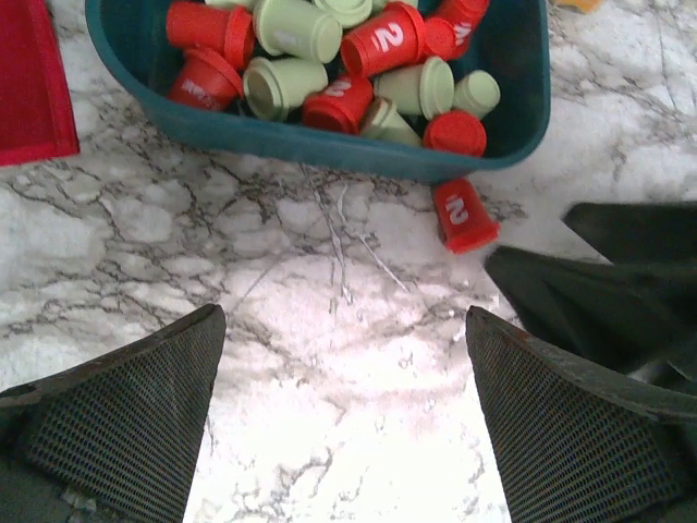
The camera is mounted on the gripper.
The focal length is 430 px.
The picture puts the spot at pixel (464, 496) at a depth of 27cm.
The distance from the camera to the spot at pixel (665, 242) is 22cm.
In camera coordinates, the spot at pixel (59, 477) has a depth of 7cm.
